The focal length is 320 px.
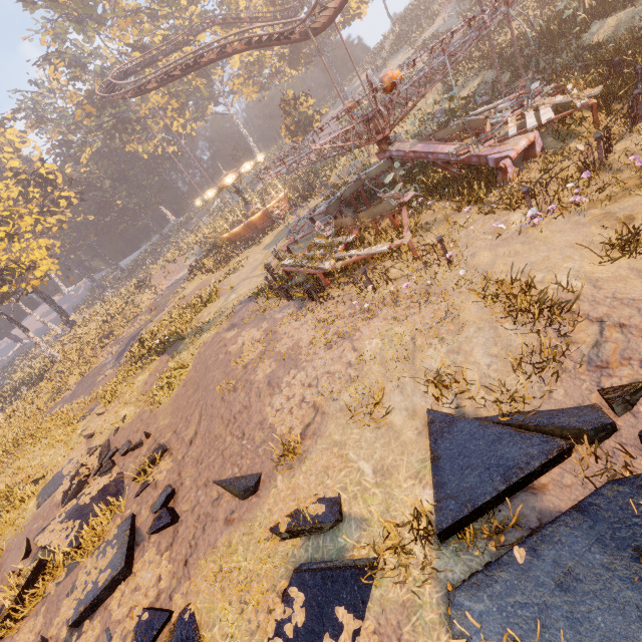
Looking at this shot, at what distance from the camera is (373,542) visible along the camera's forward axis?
389cm

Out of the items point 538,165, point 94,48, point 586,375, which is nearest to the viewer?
point 586,375

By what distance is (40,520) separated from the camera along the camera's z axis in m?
10.1

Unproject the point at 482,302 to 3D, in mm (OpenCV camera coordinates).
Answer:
(3070, -354, 6121)

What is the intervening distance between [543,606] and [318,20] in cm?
2812

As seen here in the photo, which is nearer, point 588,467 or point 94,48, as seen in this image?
point 588,467

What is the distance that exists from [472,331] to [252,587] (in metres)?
5.34

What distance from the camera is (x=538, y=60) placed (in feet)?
55.5

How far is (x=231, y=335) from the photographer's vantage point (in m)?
12.2

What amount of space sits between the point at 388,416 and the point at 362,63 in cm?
7172

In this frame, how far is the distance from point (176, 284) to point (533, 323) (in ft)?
126

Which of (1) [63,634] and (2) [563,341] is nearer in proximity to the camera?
(2) [563,341]

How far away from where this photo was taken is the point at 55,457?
43.2ft

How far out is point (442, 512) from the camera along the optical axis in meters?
3.58

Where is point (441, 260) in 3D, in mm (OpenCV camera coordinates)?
(3030, -1521, 8047)

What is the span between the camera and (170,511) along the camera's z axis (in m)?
6.85

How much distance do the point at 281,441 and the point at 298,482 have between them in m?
0.78

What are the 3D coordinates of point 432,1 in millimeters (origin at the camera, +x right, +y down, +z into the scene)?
(15963, -45598, 45812)

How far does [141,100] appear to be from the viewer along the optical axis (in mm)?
50594

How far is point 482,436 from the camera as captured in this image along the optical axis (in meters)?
4.25

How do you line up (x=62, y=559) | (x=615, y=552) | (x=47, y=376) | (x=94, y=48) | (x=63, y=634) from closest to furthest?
1. (x=615, y=552)
2. (x=63, y=634)
3. (x=62, y=559)
4. (x=47, y=376)
5. (x=94, y=48)

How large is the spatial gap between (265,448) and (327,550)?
270cm

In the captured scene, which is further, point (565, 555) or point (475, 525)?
point (475, 525)
